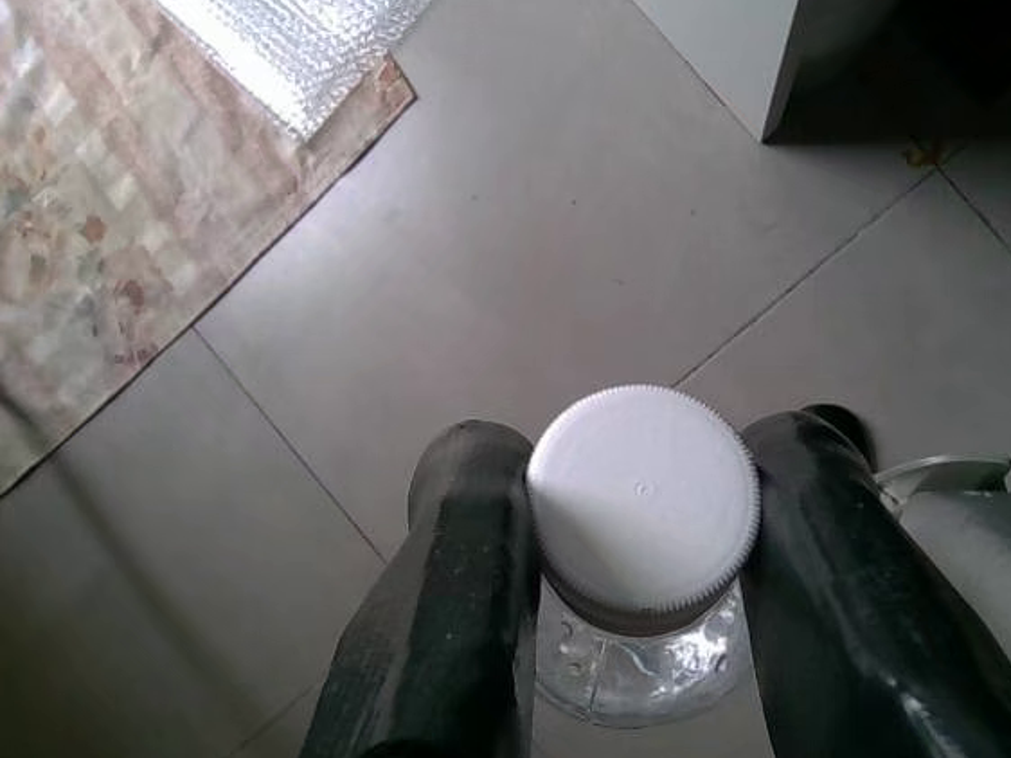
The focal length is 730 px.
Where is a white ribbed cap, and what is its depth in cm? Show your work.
Position in the image: (641, 478)
Opposite edges: (615, 389), (680, 624)
Apparent size = √((680 − 615)² + (624 − 389)²) = 244 px
Actual size ≈ 2.8 cm
Depth = focal length × actual size / apparent size = 730 × 2.8 / 244 = 8.4 cm
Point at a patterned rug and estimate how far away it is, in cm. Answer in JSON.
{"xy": [150, 180], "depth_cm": 68.6}
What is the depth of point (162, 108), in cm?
67.4
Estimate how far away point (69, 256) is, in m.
0.713
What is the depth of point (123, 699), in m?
0.779
